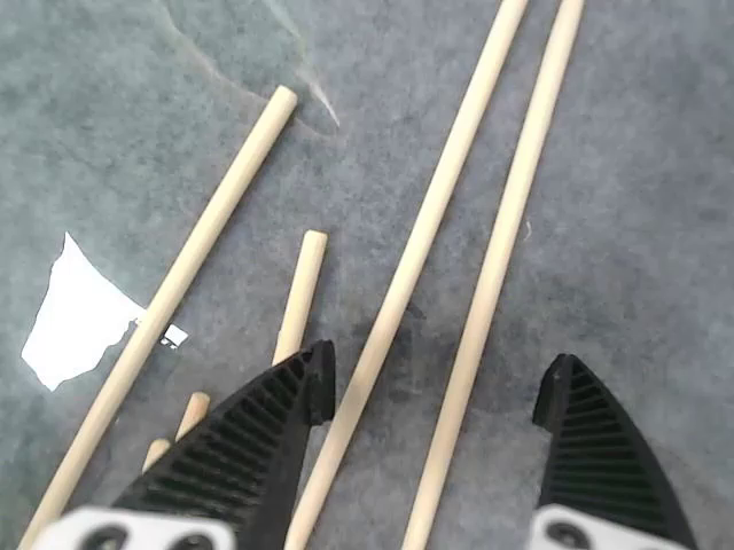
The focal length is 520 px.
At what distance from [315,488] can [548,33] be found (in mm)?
130

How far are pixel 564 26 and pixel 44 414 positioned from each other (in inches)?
6.50

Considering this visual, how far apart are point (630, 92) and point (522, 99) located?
1.06 inches

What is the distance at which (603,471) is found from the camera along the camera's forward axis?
8.6 centimetres

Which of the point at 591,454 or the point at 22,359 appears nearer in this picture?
the point at 591,454

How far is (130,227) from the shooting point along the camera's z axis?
5.21 inches

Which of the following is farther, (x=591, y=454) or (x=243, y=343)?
(x=243, y=343)

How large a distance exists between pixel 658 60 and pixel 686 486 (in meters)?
0.11

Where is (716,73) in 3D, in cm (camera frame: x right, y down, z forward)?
(8.5, -5.1, 13.0)

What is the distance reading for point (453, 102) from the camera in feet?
0.43

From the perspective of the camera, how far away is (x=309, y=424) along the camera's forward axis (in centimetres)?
11.4

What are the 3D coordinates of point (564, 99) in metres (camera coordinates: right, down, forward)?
(0.047, -0.044, 0.130)

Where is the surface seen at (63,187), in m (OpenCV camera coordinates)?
(-0.080, -0.022, 0.132)

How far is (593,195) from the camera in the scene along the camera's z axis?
13.2 centimetres

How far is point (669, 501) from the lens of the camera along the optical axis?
0.08 metres

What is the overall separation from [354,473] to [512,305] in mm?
60

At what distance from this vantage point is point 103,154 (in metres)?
0.13

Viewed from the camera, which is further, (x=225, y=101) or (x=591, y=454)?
(x=225, y=101)

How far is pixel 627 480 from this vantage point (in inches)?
3.31

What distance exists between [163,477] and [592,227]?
111 millimetres

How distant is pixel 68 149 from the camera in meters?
0.13
